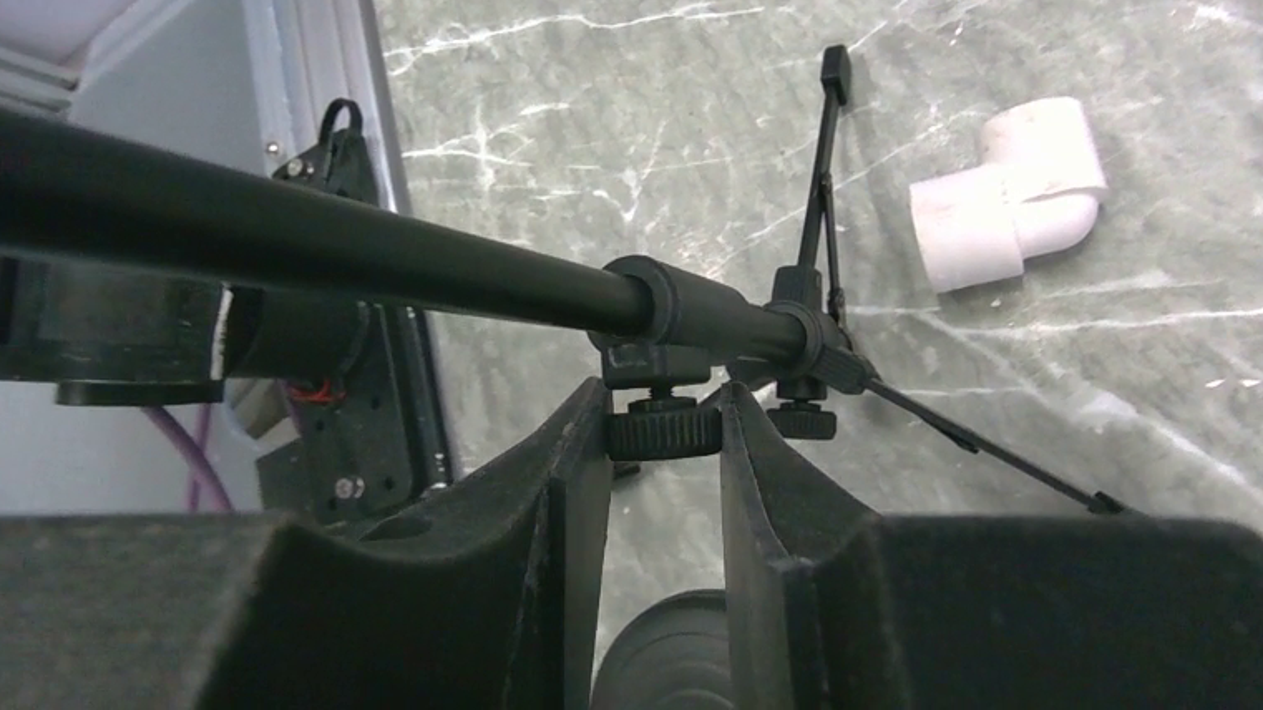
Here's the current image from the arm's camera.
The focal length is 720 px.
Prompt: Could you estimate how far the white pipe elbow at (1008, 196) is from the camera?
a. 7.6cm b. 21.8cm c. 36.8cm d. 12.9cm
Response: b.

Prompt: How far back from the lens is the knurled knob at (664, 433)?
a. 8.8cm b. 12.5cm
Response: b.

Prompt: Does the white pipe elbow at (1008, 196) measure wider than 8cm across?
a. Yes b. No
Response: b.

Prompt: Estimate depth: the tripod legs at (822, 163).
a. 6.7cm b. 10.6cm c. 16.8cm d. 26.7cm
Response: d.

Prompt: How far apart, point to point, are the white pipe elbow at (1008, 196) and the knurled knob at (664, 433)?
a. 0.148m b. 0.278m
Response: a.

